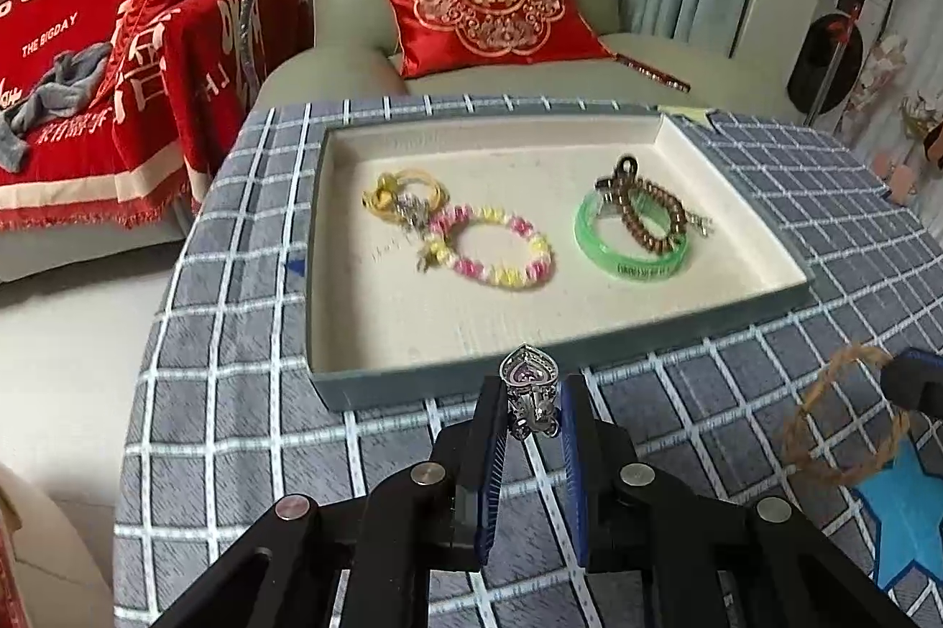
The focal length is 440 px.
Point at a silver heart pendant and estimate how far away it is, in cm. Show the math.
Position in the image: (529, 391)
Edges: (526, 345), (533, 433)
Apparent span = √((533 - 526)² + (433 - 345)²) = 88 px
Physical span ≈ 2.5 cm
Distance from the camera = focal length · physical span / apparent span = 440 · 2.5 / 88 = 12.5 cm
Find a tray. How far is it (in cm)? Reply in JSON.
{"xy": [416, 384], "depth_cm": 18.1}
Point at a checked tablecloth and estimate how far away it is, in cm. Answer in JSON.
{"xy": [257, 431], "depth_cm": 17.1}
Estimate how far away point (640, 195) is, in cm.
29.7
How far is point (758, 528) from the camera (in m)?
0.06
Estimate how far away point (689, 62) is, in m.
0.82
